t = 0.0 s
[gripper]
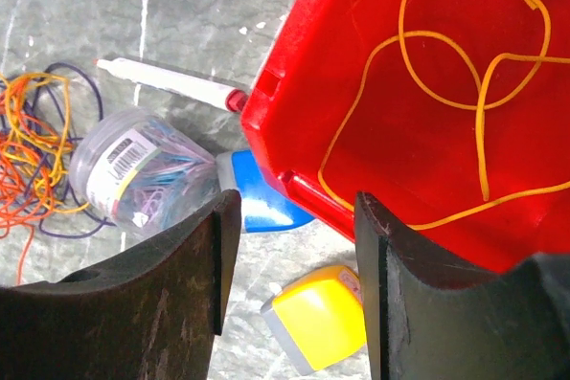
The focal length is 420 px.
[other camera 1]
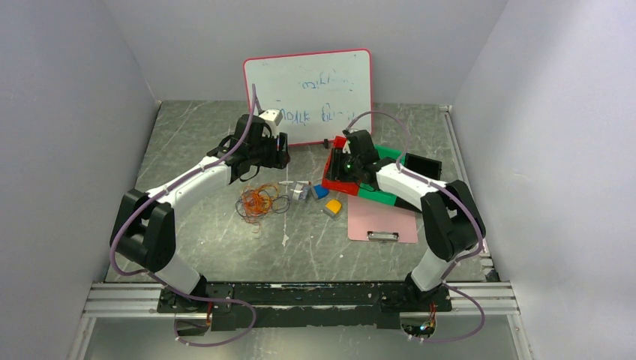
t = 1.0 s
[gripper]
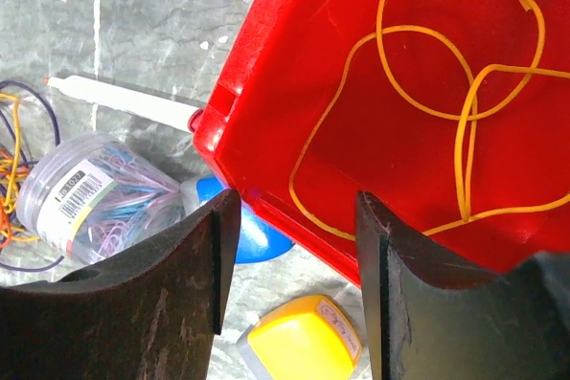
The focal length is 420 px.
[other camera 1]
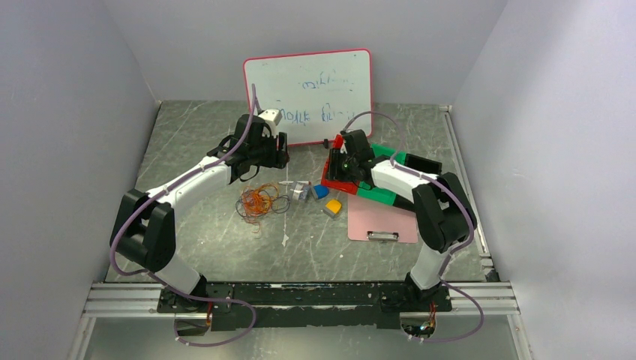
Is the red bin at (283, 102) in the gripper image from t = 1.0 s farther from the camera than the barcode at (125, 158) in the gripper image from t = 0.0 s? no
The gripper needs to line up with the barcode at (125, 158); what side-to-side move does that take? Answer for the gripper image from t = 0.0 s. left: 8.4 centimetres
